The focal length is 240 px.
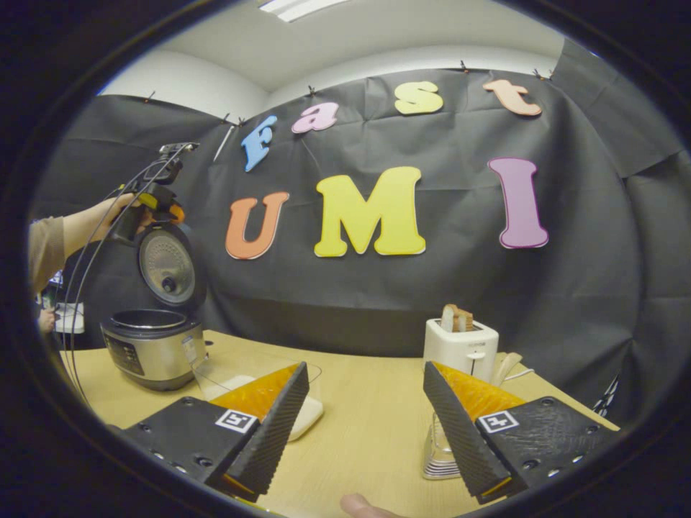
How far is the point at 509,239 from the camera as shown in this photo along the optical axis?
0.518 m

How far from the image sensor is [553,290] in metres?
0.465

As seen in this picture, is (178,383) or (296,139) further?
(296,139)

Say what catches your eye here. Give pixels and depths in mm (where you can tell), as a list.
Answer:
- rice cooker (152, 345)
- wooden table (368, 424): 299 mm
- clear holder (437, 455)

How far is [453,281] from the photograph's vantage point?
0.587 metres

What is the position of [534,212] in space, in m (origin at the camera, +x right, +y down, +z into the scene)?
(0.508, -0.162, 0.486)

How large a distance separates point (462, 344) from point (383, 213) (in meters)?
0.477

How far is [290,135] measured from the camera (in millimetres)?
959

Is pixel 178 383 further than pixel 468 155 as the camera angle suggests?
No

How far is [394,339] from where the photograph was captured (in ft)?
2.124

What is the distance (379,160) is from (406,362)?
72.8 cm

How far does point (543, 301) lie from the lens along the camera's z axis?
1.574 feet

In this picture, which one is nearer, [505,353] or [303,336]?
[505,353]

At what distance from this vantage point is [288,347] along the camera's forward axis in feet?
2.487

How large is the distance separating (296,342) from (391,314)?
37.0 cm

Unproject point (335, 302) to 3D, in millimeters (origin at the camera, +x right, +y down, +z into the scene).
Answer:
(-30, 150, 718)

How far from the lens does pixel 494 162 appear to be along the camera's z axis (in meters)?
0.543

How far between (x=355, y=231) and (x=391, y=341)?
0.393 m
